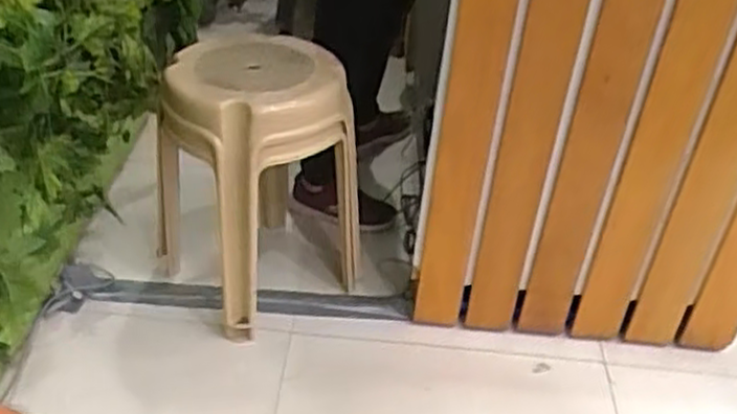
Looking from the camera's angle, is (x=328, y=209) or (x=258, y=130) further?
(x=328, y=209)

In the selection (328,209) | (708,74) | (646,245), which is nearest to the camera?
(708,74)

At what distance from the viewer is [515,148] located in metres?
1.429

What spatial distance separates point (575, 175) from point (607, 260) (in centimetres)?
20.4

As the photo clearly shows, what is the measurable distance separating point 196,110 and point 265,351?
50.5cm

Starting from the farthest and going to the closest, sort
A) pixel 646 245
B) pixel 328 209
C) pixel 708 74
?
pixel 328 209 > pixel 646 245 > pixel 708 74

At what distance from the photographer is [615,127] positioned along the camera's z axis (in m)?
1.383

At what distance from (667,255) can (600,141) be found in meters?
0.282

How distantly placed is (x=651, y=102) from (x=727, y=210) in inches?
10.88

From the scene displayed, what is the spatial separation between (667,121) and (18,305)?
43.25 inches

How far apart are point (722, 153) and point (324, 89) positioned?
663mm

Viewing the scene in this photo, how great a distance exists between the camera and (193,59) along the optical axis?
5.127 feet

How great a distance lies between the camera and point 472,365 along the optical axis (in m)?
1.585

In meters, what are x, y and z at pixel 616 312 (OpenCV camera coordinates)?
(0.470, 0.210, 1.605)

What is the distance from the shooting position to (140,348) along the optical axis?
5.385 feet

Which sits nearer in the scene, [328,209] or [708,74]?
[708,74]

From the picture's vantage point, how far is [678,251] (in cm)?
152.7

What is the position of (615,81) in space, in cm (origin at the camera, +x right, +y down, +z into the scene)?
(36.7, -18.5, 130.9)

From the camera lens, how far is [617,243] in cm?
153.1

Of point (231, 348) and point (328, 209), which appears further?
point (328, 209)

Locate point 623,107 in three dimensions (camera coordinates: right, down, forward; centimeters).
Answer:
(39.4, -15.0, 135.4)

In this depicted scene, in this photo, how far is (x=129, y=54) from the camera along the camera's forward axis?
1.726m

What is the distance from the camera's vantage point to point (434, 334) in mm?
1642
